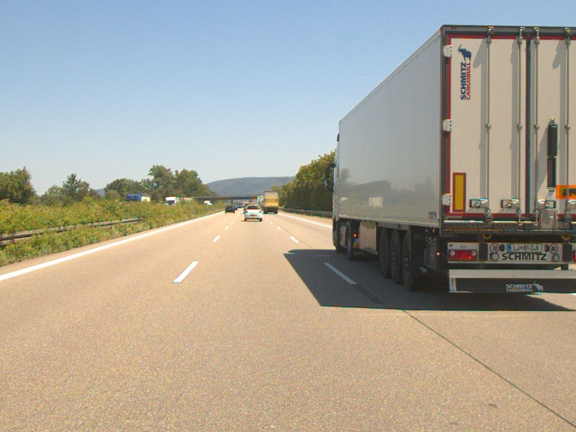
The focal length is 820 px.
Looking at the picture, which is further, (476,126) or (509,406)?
(476,126)

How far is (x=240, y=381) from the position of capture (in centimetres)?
710

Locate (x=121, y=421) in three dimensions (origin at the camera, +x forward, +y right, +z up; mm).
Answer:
(5728, -1168, -1377)

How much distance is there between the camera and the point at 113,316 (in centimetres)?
1110

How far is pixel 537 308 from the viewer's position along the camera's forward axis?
12418 mm

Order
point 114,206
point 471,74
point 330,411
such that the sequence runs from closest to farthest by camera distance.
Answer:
point 330,411, point 471,74, point 114,206

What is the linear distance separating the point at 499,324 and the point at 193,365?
4646 millimetres

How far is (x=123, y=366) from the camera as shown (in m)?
7.64

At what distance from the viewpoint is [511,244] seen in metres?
14.7

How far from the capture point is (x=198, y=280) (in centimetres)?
1647

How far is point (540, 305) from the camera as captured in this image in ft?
42.1

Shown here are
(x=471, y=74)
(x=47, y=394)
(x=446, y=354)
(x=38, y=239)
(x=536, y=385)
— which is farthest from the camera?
(x=38, y=239)

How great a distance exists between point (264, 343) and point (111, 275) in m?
8.87

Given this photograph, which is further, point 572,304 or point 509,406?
point 572,304

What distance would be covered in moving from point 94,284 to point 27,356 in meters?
7.44

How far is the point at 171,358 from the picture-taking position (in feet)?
26.7

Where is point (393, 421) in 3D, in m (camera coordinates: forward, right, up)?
(5.80, 0.74, -1.38)

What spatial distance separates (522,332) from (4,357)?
19.9 ft

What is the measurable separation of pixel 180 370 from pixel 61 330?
2906 mm

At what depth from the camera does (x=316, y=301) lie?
42.6ft

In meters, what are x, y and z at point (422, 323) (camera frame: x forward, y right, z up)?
(10.68, 1.75, -1.33)

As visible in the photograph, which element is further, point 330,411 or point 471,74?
point 471,74

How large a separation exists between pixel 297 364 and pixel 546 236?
5.58 metres
